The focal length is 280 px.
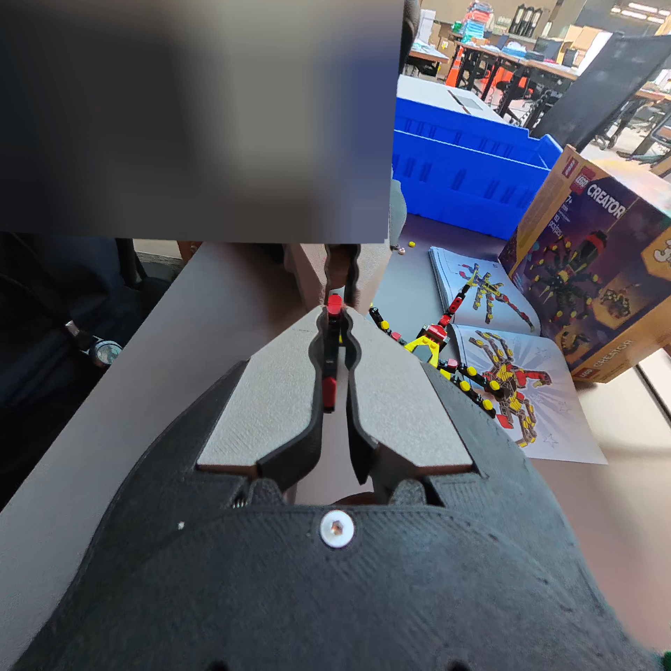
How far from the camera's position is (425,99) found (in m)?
1.19

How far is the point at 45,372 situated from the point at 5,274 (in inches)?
3.30

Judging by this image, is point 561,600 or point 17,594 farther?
point 17,594

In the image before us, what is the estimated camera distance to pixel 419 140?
361 mm

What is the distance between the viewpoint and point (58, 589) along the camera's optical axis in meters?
0.14

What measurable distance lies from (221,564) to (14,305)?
11.68 inches

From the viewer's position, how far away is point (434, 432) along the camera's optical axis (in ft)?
0.24

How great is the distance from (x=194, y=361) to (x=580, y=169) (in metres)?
0.39

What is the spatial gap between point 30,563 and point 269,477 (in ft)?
0.57

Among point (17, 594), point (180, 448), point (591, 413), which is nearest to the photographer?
point (180, 448)

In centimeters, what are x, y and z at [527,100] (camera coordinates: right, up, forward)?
(275.8, 336.4, 403.6)

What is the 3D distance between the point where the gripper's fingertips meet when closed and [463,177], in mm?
351

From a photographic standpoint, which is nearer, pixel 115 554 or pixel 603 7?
pixel 115 554

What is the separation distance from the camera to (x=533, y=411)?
0.789ft

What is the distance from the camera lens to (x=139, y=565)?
0.158 feet

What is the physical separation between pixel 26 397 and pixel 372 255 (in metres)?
0.30

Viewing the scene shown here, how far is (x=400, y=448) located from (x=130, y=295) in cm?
39.0

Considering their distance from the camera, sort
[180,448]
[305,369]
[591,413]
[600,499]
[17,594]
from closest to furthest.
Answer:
1. [180,448]
2. [305,369]
3. [17,594]
4. [600,499]
5. [591,413]

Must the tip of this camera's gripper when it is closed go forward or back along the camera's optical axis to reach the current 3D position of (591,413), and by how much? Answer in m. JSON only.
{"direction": "forward", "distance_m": 0.097}

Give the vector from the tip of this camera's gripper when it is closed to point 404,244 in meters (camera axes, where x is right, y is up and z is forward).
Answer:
(0.094, 0.110, 0.230)

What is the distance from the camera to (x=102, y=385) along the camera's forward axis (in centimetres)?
20.0

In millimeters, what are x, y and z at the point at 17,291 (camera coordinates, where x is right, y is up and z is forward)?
(-246, 34, 218)

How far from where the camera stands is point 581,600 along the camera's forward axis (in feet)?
0.15

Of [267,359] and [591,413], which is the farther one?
[591,413]

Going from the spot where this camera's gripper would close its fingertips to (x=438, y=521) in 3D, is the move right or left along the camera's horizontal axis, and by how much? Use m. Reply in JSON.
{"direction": "right", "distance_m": 0.019}

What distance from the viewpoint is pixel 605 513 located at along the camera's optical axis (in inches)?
7.74

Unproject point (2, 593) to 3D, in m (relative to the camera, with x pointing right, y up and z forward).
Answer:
(-0.156, -0.120, 0.132)
